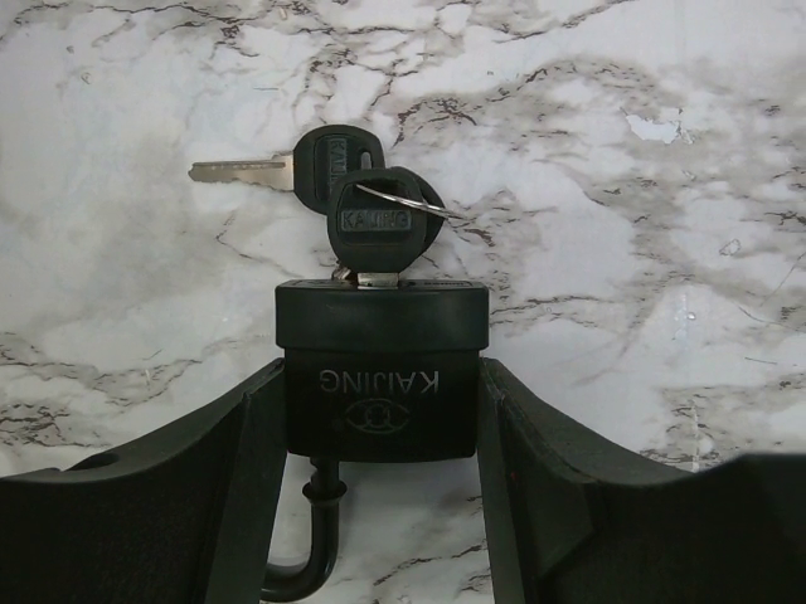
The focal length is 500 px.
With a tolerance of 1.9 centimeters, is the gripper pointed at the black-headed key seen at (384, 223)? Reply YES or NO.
NO
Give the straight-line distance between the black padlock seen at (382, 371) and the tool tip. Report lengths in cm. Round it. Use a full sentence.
The straight-line distance between the gripper tips and the black padlock seen at (382, 371) is 2 centimeters.
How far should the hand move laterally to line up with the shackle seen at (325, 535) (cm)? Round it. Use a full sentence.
The off-center distance of the shackle seen at (325, 535) from the gripper centerline is 2 centimeters to the left.
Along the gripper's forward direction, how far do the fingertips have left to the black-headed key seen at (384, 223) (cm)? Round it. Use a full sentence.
Moving straight along its axis, the tool tip reaches the level of the black-headed key seen at (384, 223) after 2 centimeters.
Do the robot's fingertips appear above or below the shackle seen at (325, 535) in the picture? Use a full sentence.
The robot's fingertips appear above the shackle seen at (325, 535) in the picture.
